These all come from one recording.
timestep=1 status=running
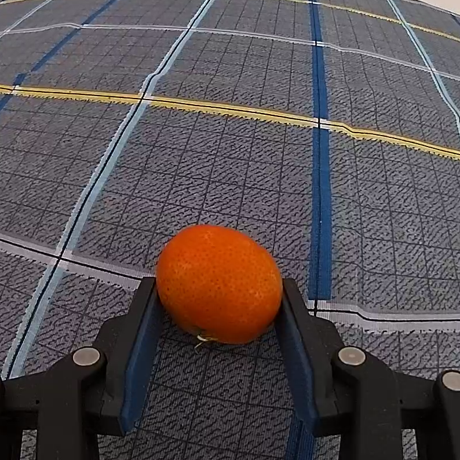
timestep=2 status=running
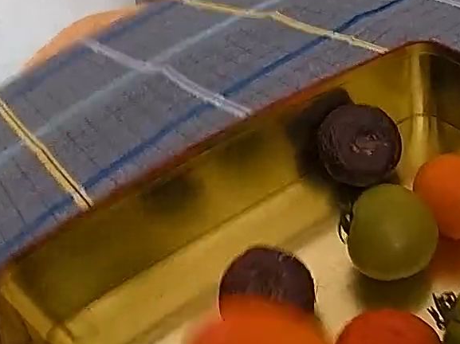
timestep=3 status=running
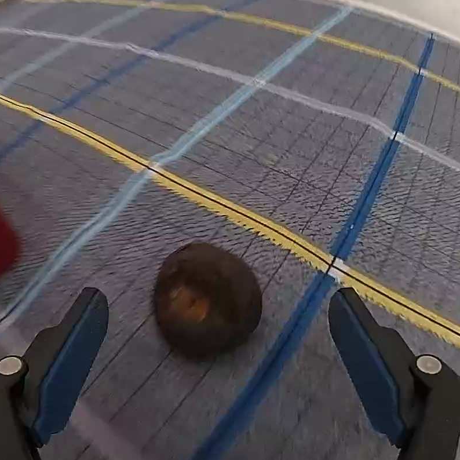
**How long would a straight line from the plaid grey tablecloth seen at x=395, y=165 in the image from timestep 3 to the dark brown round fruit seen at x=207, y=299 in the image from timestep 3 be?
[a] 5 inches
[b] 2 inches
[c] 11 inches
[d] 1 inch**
a

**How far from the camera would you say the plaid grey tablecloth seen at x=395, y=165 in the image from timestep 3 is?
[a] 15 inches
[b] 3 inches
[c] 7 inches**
c

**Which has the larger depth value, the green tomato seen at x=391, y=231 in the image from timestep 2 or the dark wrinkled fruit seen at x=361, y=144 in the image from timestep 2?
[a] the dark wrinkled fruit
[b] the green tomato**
a

